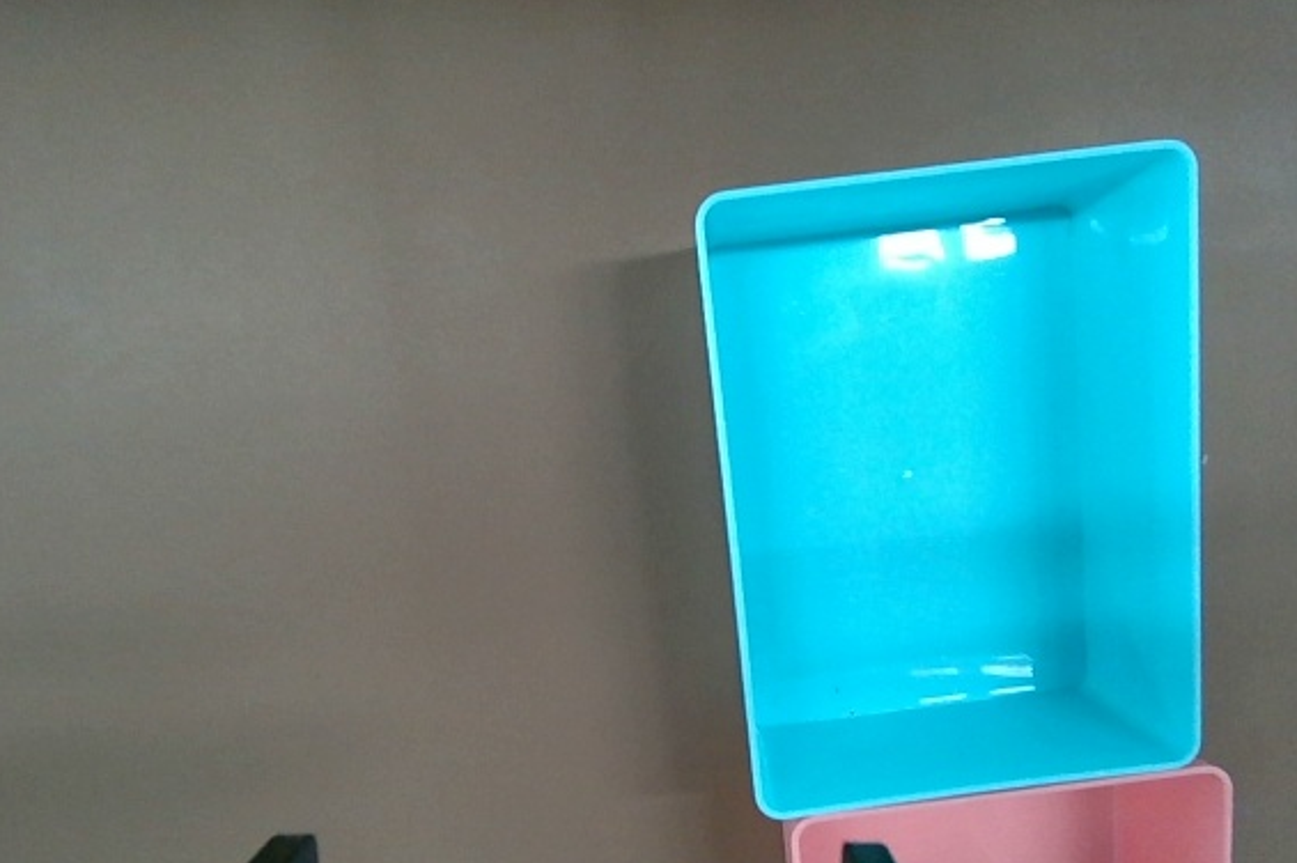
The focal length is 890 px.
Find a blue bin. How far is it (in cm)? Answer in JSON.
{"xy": [953, 350], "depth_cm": 53.2}
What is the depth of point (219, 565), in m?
0.541
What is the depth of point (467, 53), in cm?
49.5
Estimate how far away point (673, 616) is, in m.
0.554
